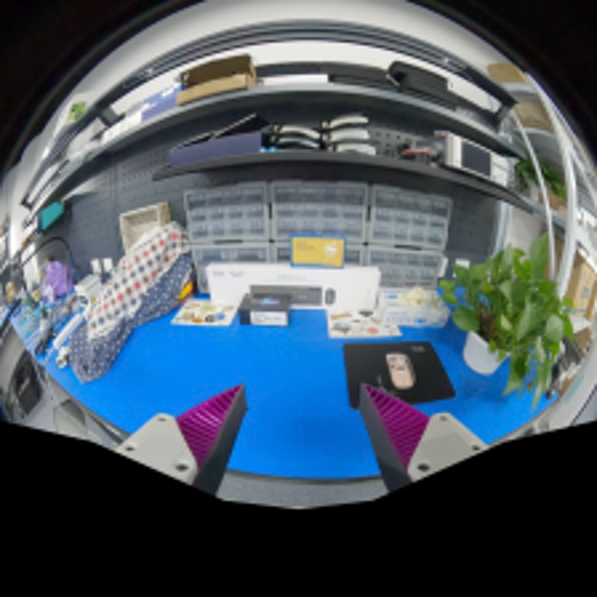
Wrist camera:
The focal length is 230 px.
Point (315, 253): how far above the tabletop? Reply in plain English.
Its height is 18.9 cm.

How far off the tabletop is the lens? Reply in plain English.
The camera is at 40.0 cm.

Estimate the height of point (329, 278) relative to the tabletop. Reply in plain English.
Its height is 11.1 cm.

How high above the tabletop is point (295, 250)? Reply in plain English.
It's 19.5 cm up.

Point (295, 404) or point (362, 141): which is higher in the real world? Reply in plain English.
It's point (362, 141).

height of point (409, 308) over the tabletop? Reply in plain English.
It's 6.1 cm up.

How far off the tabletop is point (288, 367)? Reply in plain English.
It's 0.0 cm up.

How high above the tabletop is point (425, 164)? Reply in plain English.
It's 46.3 cm up.

